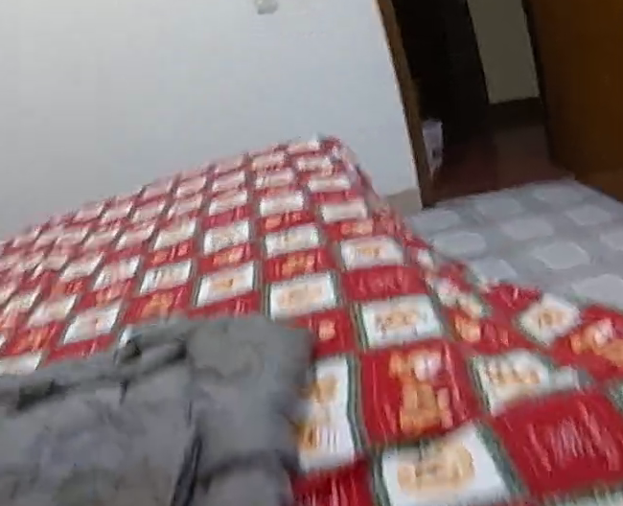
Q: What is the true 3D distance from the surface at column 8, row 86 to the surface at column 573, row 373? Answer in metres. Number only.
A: 2.34
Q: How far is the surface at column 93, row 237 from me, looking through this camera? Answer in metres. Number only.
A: 1.20
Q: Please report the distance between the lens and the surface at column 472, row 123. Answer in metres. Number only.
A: 3.93
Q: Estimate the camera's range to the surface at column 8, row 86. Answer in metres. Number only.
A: 2.11
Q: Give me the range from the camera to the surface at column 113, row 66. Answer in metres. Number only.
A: 2.16
